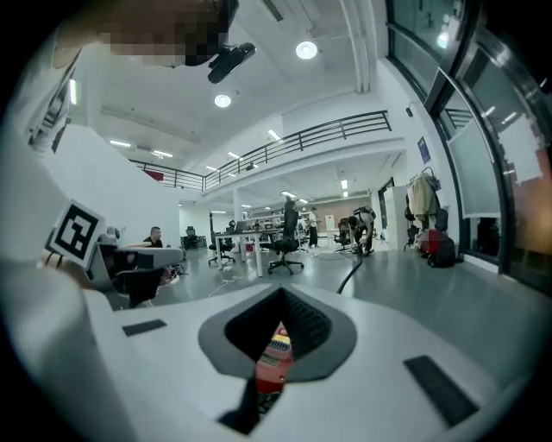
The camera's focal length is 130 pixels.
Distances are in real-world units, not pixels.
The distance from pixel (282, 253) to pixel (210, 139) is 6.91 m.
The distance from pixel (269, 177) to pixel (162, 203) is 3.54 m.
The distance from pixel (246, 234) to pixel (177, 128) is 7.13 m.
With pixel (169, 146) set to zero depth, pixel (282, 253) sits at -3.43 m.
